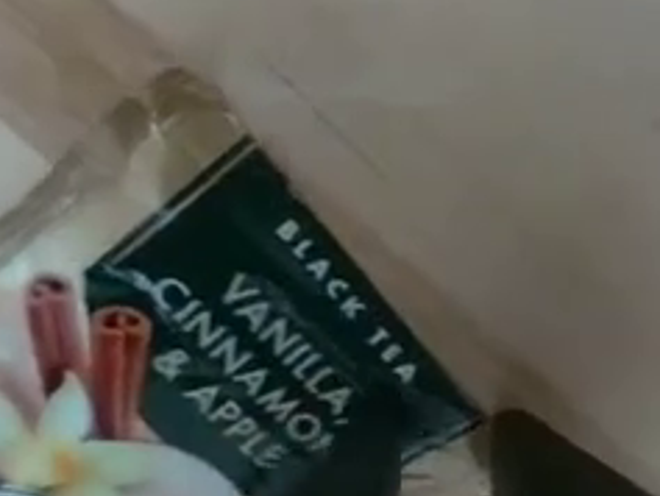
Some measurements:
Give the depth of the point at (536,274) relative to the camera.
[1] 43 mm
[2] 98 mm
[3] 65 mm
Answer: [2]
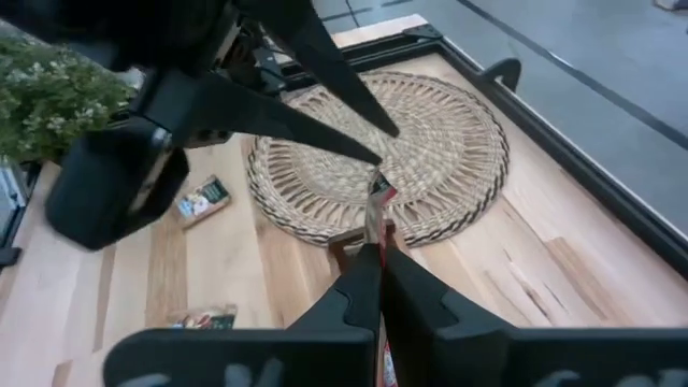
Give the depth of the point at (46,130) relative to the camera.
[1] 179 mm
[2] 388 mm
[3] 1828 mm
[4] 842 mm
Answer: [2]
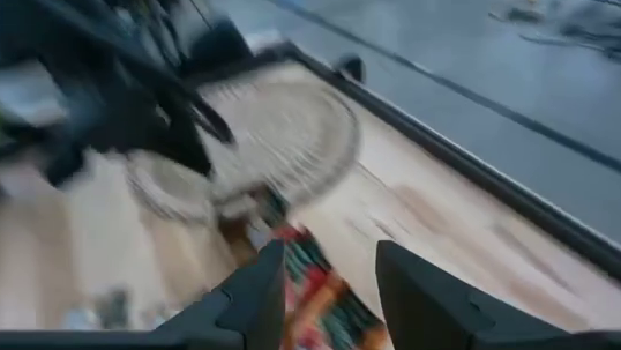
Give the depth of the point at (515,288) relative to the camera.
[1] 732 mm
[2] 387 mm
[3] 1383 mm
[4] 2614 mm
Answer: [2]
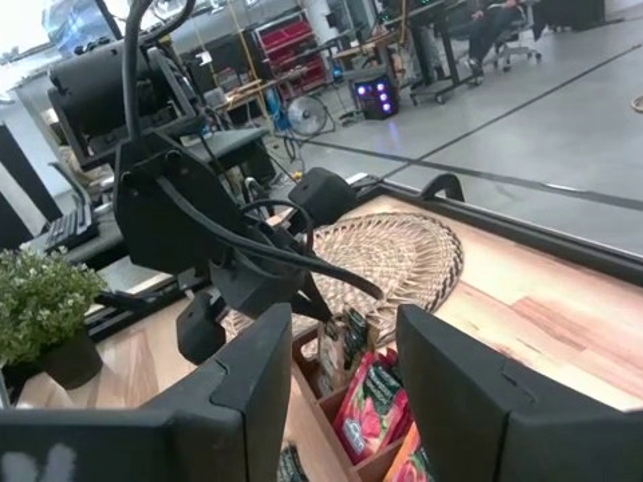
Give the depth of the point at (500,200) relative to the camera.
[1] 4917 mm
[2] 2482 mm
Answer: [2]
